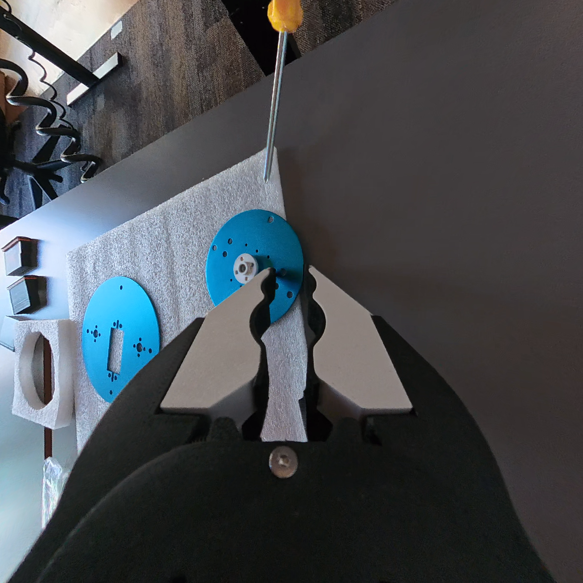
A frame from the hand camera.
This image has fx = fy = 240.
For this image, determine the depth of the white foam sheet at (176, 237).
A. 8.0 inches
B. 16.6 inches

A

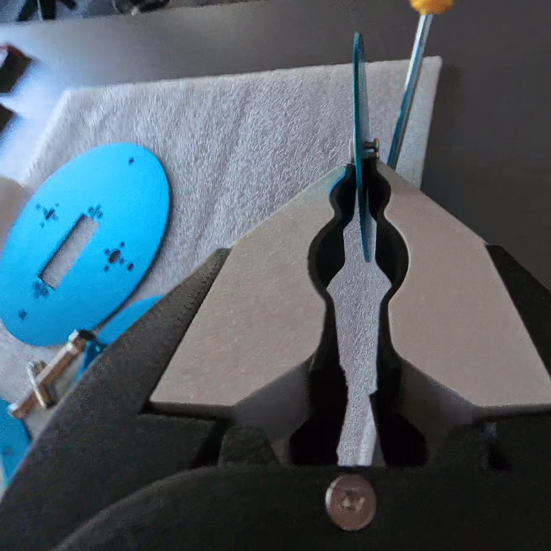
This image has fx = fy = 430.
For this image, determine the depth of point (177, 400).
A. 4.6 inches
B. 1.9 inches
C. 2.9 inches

C

